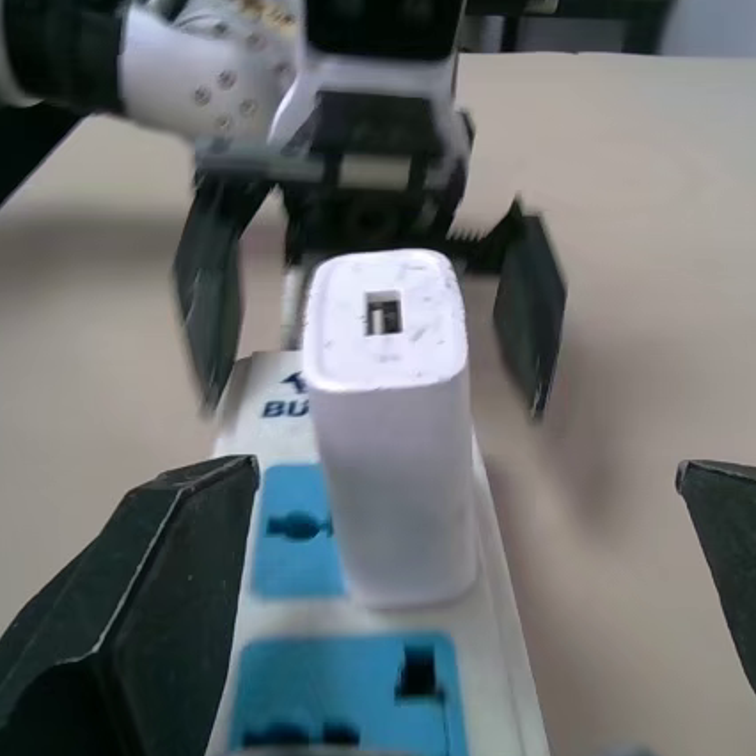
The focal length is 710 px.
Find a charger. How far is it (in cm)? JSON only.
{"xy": [385, 410], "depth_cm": 10.0}
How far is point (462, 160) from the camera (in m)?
0.201
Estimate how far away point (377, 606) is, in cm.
12.0
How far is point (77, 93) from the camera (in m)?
0.271
